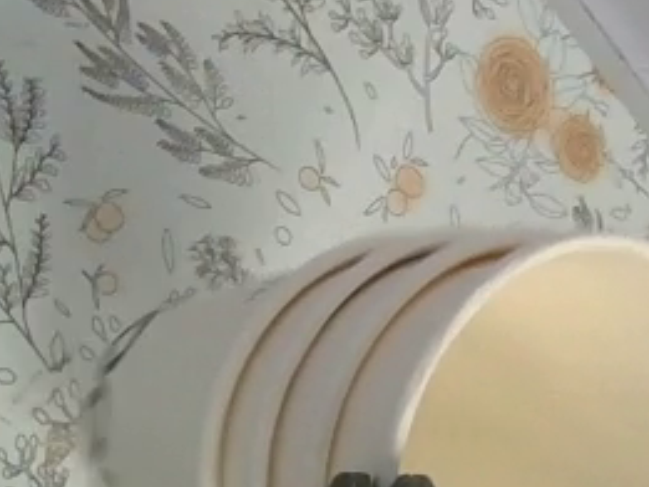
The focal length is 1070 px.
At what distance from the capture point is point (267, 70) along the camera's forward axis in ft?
1.215

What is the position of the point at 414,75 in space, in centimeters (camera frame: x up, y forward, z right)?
(6.1, 40.2, 3.4)

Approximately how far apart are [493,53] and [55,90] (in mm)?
174

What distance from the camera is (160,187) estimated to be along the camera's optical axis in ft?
1.140

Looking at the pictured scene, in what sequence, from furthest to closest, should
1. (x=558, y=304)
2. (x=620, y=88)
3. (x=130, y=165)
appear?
(x=620, y=88)
(x=130, y=165)
(x=558, y=304)

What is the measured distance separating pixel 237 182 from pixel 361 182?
4.9 centimetres

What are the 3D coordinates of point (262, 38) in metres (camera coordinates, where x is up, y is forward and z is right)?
(0.068, 0.371, -0.020)

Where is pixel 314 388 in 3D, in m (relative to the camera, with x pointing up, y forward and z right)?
(-0.022, 0.162, -0.001)

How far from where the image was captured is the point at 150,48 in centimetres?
35.0

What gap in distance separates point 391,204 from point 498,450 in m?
0.186

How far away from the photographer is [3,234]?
12.66 inches

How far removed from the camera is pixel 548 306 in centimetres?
20.4

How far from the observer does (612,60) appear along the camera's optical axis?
0.456 meters

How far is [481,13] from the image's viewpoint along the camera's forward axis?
0.421 m

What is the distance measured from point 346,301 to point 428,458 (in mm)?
66

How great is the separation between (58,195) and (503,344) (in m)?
0.167

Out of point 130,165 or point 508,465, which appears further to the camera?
point 130,165

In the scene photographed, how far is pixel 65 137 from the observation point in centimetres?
33.3

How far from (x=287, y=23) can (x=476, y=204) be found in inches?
3.93

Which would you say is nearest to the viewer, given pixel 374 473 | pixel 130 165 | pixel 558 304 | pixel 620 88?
pixel 374 473

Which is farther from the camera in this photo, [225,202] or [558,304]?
[225,202]

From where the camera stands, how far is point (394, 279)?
16.6 centimetres
